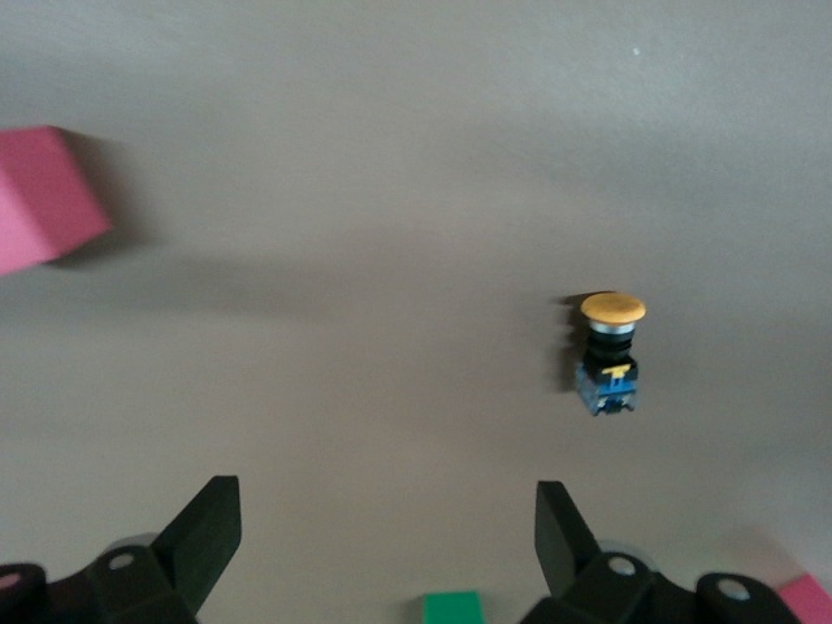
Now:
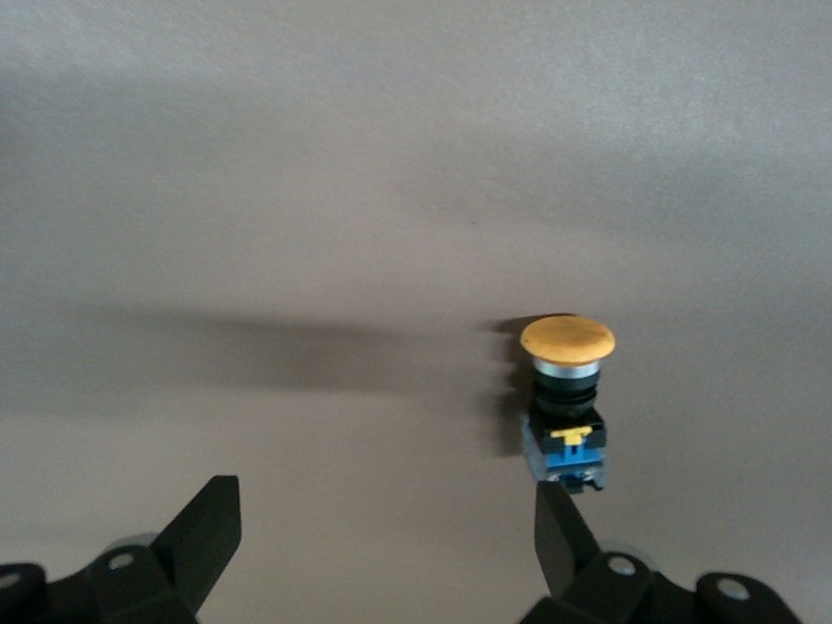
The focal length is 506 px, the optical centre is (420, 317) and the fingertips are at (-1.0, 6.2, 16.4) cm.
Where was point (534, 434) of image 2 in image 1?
[588, 372]
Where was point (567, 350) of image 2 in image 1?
[615, 314]
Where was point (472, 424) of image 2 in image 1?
[540, 369]
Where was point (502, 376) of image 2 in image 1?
[564, 335]
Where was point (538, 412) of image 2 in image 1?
[591, 357]
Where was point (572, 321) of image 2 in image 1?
[615, 296]
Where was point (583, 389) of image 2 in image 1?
[623, 341]
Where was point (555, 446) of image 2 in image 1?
[604, 379]
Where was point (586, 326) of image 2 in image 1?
[626, 299]
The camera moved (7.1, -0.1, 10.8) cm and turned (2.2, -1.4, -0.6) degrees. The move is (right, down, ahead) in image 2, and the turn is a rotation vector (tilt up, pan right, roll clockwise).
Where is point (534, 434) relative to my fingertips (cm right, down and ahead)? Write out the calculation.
Match in image 1: (588, 372)
Lens distortion: small
Corrected for the turn = (588, 372) rotated by (-2.2, 1.4, 0.6) degrees = (602, 394)
Disparity in x = 602 − 534 = 68 px
Pixels from centre = 602 − 420 = 182 px
Depth = (focal length × move right − pixels from centre × move ahead) / disparity = (506 × 7.1 − 182 × 10.8) / 68 = (3592.6 − 1965.6) / 68 = 1627 / 68 = 23.9 cm
Right of the camera = (x − centre x) × depth / focal length = (534 − 420) × 23.9 / 506 = 5.4 cm
Down from the camera = (y − centre y) × depth / focal length = (434 − 317) × 23.9 / 506 = 5.5 cm
Offset = (right, down, depth) − fingertips = (5.4, 5.5, 23.9) − (-1.0, 6.2, 16.4) = (6.4, -0.7, 7.5) cm
Would closing now pinch that exact spot? no
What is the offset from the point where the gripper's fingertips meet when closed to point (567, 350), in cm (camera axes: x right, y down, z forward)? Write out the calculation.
Match in image 1: (615, 314)
Lens distortion: small
Corrected for the turn = (615, 314) rotated by (-2.2, 1.4, 0.6) degrees = (629, 336)
Disparity in x = 629 − 567 = 62 px
Pixels from centre = 629 − 420 = 209 px
Depth = (focal length × move right − pixels from centre × move ahead) / disparity = (506 × 7.1 − 209 × 10.8) / 62 = (3592.6 − 2257.2) / 62 = 1335.4 / 62 = 21.5 cm
Right of the camera = (x − centre x) × depth / focal length = (567 − 420) × 21.5 / 506 = 6.2 cm
Down from the camera = (y − centre y) × depth / focal length = (350 − 317) × 21.5 / 506 = 1.4 cm
Offset = (right, down, depth) − fingertips = (6.2, 1.4, 21.5) − (-1.0, 6.2, 16.4) = (7.2, -4.8, 5.1) cm
Would closing now pinch that exact spot? no
